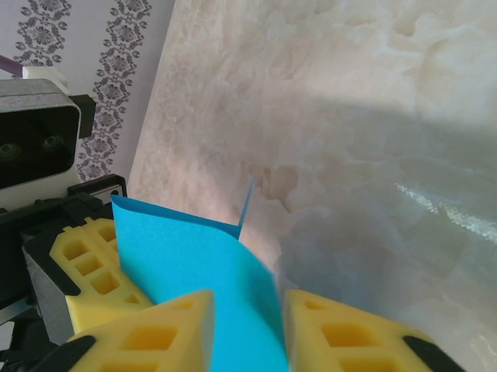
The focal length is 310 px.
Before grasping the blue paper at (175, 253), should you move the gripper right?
No.
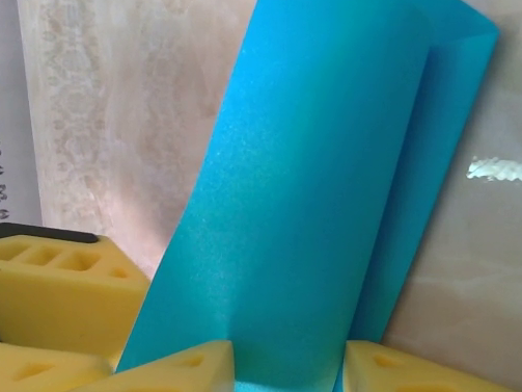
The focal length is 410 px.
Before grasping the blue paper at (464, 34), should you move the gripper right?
Yes.
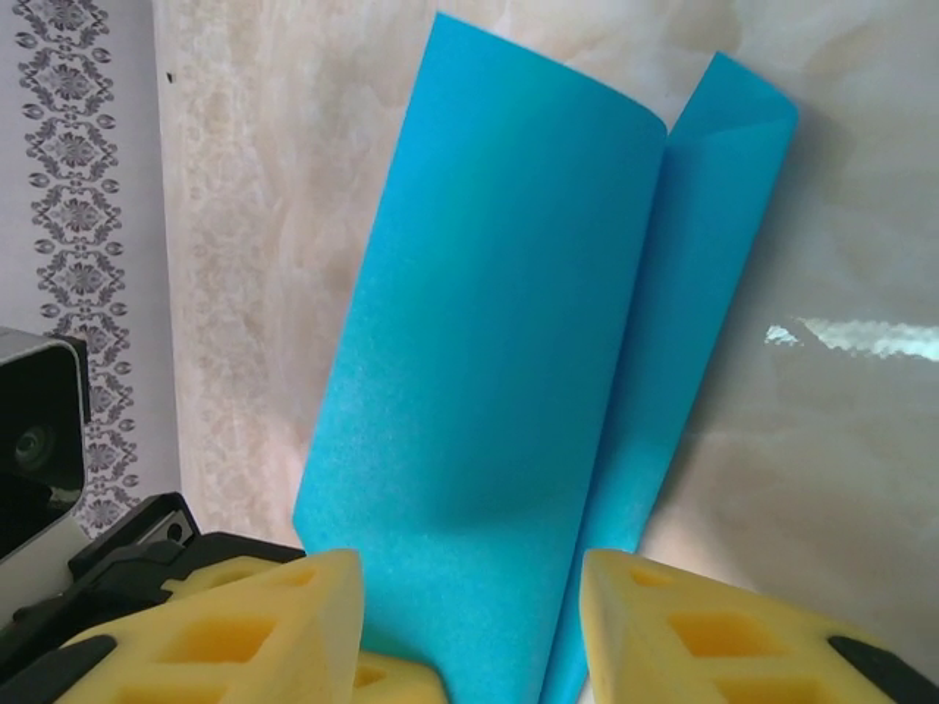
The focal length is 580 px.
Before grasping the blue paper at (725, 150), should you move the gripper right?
Yes.
